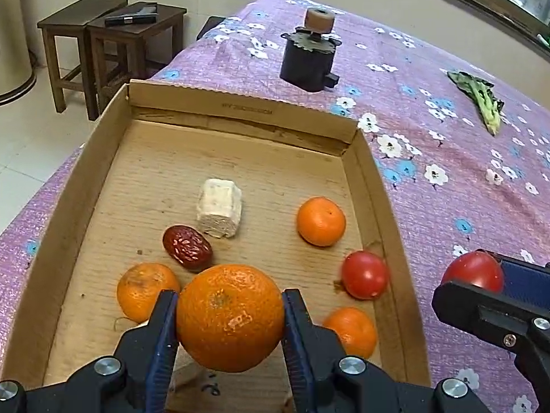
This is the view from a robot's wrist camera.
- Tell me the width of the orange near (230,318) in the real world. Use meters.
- 0.03m
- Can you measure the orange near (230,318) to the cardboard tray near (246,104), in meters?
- 0.21m
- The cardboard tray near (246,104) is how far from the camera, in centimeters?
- 28cm
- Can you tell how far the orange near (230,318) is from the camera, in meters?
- 0.10m
